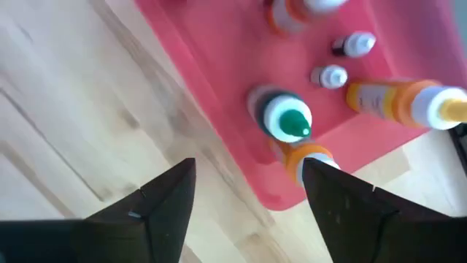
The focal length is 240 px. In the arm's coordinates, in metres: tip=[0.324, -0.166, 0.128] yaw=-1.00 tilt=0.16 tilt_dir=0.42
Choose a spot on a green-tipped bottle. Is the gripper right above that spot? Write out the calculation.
Green-tipped bottle: pixel (286, 118)
Going straight down, the gripper lands at: (239, 121)
Error right in the picture ≈ 0.022 m
Error up in the picture ≈ 0.019 m
Picture right, in the arm's axes = (cos(yaw), sin(yaw)) = (cos(-1.00), sin(-1.00)) = (0.540, -0.841)
Picture up, in the arm's axes = (-sin(yaw), cos(yaw)) = (0.841, 0.540)
Move = error right × picture right + error up × picture up = 0.022 × (0.540, -0.841) + 0.019 × (0.841, 0.540) = (0.028, -0.008) m
Target = tip + move = (0.324, -0.166) + (0.028, -0.008) = (0.352, -0.174) m
Distance to move = √(0.028² + (-0.008)²) = 0.029 m
Lined up (within 0.02 m)? 0.029 ≥ 0.02, so no
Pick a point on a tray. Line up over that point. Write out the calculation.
Tray: pixel (220, 73)
Going straight down, the gripper lands at: (239, 121)
Error right in the picture ≈ -0.020 m
Error up in the picture ≈ 0.047 m
Picture right, in the arm's axes = (cos(yaw), sin(yaw)) = (cos(-1.00), sin(-1.00)) = (0.540, -0.841)
Picture up, in the arm's axes = (-sin(yaw), cos(yaw)) = (0.841, 0.540)
Move = error right × picture right + error up × picture up = -0.020 × (0.540, -0.841) + 0.047 × (0.841, 0.540) = (0.029, 0.042) m
Target = tip + move = (0.324, -0.166) + (0.029, 0.042) = (0.353, -0.124) m
Distance to move = √(0.029² + 0.042²) = 0.051 m
Lined up before the move (within 0.02 m)? 0.051 ≥ 0.02, so no
